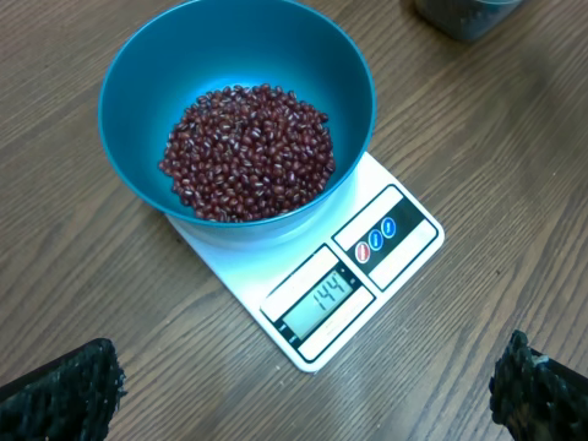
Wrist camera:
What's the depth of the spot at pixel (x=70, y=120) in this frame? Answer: 362 mm
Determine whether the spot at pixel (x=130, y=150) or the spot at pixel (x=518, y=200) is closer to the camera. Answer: The spot at pixel (x=130, y=150)
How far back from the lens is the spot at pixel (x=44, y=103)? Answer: 368 mm
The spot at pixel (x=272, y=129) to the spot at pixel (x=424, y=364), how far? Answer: 203 mm
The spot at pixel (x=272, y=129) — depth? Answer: 285 mm
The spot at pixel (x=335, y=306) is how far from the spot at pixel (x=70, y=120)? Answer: 283 mm
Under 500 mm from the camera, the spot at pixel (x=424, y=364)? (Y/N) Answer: Y
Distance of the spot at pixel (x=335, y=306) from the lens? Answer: 286 mm
